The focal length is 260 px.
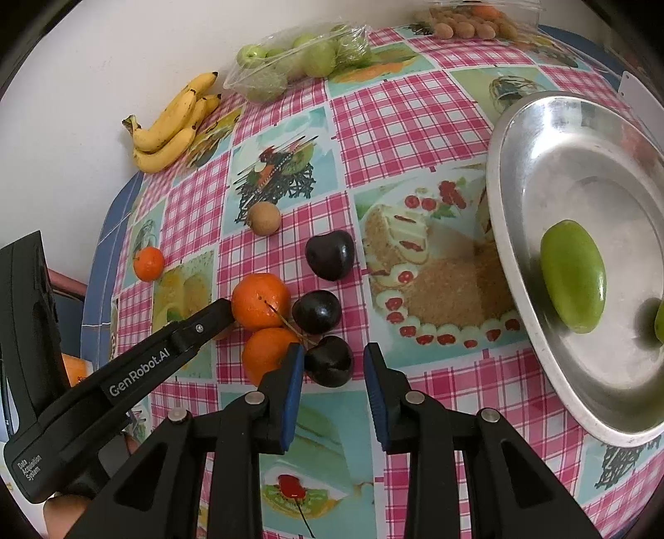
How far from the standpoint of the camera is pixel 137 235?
30.8cm

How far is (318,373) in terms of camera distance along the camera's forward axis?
118mm

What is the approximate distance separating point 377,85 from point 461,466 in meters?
0.30

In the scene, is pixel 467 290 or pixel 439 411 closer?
pixel 439 411

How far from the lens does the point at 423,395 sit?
0.248ft

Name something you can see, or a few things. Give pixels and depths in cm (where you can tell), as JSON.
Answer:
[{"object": "green fruit", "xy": [572, 275]}, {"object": "dark plum", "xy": [332, 358], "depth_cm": 11.6}, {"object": "metal tray", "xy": [518, 216], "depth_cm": 10.8}]

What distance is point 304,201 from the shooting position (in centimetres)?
17.9

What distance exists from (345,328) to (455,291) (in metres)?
0.07

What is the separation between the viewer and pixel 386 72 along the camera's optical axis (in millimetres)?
184

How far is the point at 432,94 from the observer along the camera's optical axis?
15.9cm

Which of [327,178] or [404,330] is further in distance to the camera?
[327,178]

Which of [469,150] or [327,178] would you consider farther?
[327,178]

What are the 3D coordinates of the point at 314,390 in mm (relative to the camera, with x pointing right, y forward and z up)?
(-9, 140, -62)

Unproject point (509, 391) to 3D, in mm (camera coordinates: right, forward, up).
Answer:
(90, 97, -54)

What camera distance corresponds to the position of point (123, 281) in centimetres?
29.6

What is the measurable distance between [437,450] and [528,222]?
130mm

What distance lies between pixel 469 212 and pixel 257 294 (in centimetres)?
13.2

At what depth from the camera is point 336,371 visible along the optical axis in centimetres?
11.7
